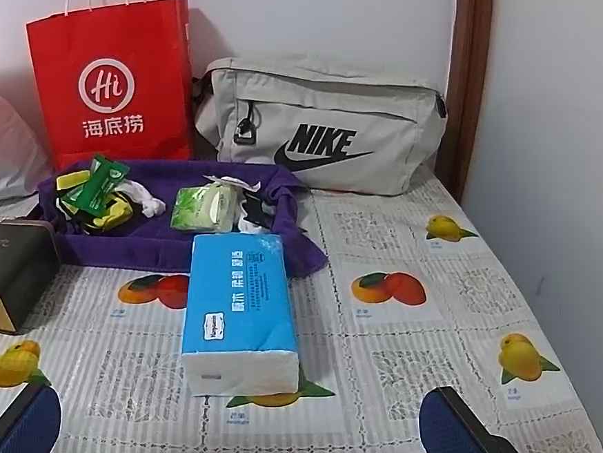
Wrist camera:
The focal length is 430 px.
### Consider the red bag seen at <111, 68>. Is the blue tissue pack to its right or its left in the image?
right

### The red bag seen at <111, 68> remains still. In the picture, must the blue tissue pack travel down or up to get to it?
up

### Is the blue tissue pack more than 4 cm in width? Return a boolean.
True

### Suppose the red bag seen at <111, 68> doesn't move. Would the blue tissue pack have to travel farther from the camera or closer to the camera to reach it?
farther

